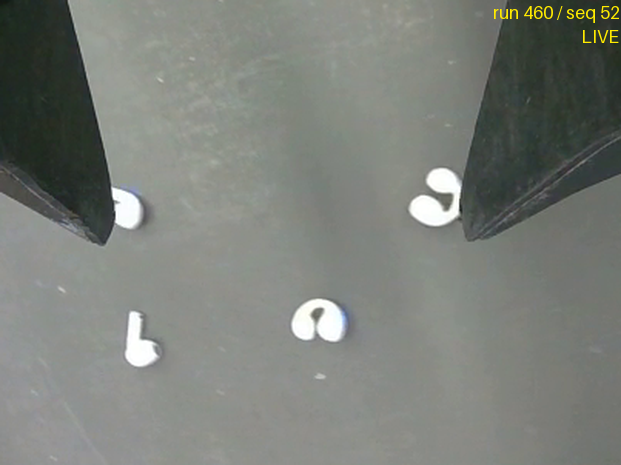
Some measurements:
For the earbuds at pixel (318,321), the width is 0.8 inches.
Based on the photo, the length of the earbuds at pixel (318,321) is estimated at 1.2 inches.
